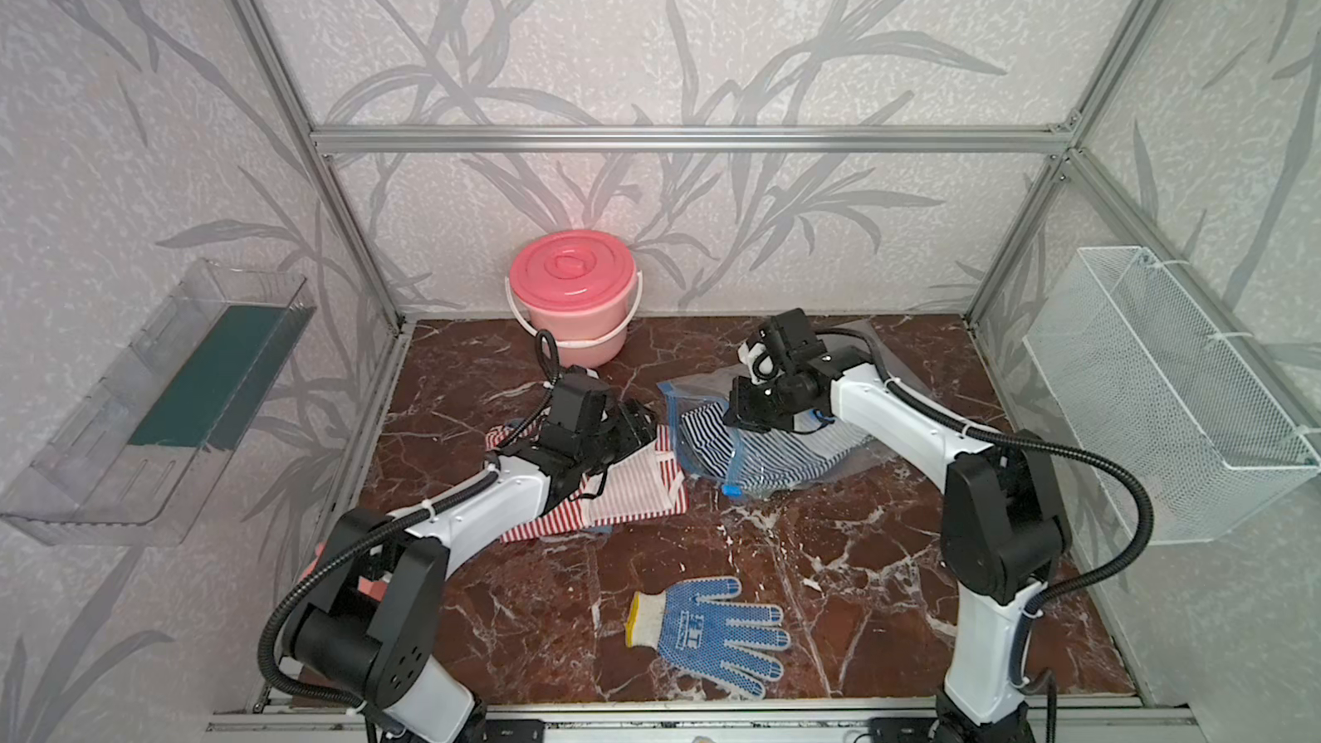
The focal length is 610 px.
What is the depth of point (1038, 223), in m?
1.06
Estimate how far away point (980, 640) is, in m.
0.59
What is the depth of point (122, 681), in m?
0.66
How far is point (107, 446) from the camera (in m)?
0.63
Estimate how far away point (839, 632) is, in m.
0.85
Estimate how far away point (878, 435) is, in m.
0.64
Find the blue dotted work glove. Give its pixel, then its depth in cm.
(695, 626), 84.6 cm
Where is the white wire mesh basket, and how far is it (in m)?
(1208, 447), 0.615 m
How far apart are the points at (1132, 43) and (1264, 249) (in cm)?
34.9
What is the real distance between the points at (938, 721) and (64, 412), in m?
0.95
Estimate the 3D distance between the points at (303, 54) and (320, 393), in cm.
51.8
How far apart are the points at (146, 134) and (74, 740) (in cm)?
63.4
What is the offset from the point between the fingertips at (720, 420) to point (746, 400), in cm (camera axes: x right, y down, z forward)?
2.6, -3.5, -9.6
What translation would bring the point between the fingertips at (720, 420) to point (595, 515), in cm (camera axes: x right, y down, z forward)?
-19.0, 14.1, -2.0
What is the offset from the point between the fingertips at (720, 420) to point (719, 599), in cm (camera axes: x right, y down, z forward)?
-0.8, 25.0, -7.1
